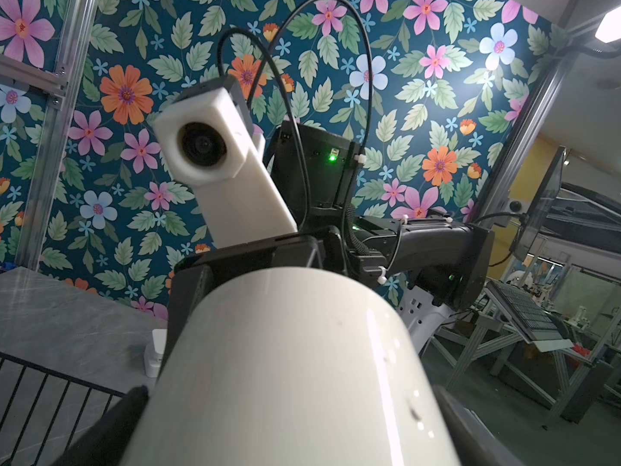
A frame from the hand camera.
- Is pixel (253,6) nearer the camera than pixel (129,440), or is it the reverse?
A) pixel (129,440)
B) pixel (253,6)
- A) pixel (129,440)
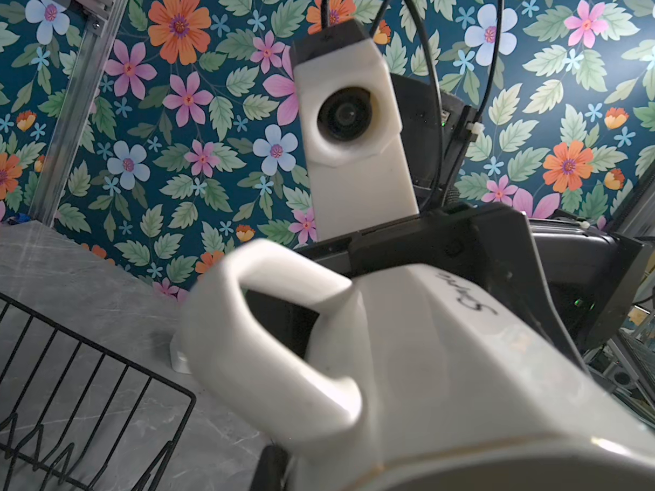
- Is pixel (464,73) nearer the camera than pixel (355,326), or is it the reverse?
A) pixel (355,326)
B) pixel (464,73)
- A) pixel (355,326)
